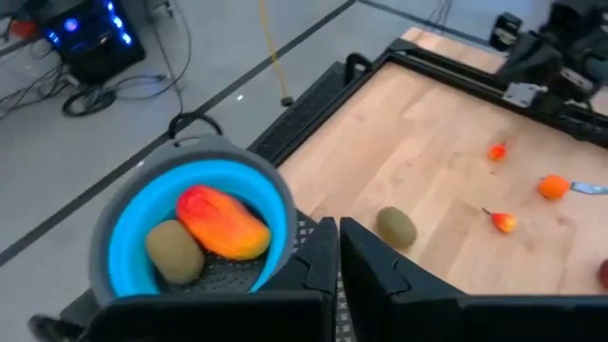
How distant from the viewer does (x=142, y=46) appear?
7.548 ft

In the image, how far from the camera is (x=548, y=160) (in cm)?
59.9

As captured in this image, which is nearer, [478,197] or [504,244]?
[504,244]

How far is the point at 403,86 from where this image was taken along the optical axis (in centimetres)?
73.6

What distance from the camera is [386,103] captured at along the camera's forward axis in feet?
2.31

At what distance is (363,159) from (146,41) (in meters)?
2.52

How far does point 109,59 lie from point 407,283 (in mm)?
2636

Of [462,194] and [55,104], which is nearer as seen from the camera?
[462,194]

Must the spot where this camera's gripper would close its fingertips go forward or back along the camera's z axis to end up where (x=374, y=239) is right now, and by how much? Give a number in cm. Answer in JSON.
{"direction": "back", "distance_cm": 2.4}

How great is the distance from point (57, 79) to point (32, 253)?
1.32 m

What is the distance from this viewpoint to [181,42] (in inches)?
95.47

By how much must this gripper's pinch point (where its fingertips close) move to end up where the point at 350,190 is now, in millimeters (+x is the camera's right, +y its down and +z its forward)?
(71, 11, 465)

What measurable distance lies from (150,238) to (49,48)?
8.931ft

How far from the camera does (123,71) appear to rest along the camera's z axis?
2.23 metres

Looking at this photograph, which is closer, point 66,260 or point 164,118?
point 66,260

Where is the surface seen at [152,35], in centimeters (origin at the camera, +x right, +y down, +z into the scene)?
(-125.6, -113.0, 248.6)

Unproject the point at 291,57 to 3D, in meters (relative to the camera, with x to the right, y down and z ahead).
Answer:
(-0.113, -0.860, 2.261)

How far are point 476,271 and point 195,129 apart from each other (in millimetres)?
1672

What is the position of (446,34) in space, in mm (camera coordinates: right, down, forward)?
(1105, -1097, 2399)

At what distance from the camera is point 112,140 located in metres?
1.84

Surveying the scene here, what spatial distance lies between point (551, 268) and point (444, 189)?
0.653 ft

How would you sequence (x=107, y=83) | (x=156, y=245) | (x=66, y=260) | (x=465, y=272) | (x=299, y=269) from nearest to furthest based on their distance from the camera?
(x=299, y=269) < (x=156, y=245) < (x=465, y=272) < (x=66, y=260) < (x=107, y=83)

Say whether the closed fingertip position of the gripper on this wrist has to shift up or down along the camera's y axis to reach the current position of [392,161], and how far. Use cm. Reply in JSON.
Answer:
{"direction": "up", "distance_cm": 4.3}

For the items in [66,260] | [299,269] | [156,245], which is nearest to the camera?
[299,269]

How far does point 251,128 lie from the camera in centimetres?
186.3

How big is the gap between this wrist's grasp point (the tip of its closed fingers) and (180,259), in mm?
259

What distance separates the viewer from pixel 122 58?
2.20 meters
